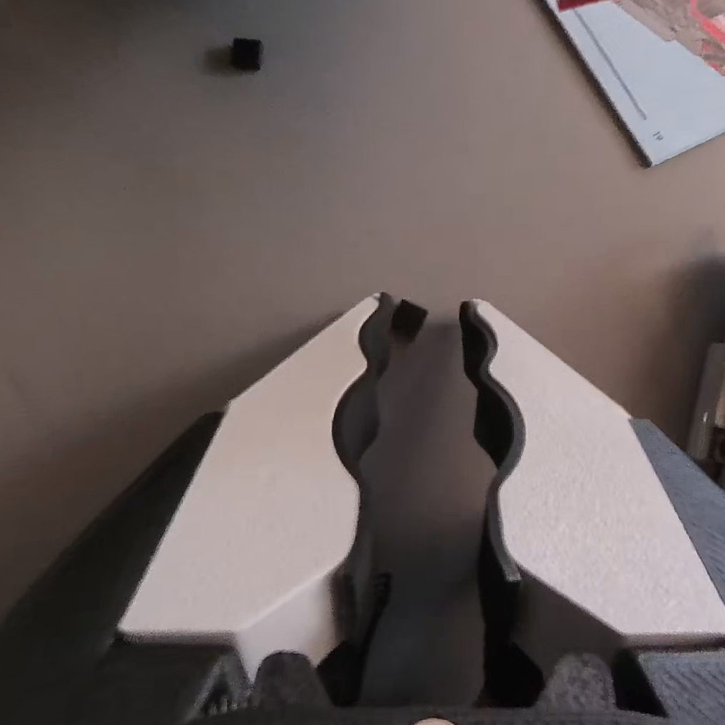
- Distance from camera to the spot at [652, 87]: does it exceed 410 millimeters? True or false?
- False
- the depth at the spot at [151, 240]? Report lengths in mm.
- Approx. 161 millimeters
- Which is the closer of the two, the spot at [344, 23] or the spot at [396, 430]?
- The spot at [396, 430]
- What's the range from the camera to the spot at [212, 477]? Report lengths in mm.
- Approx. 86 millimeters
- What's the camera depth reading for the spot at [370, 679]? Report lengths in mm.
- Approx. 137 millimeters
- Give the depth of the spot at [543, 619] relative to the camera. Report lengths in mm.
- Approx. 67 millimeters
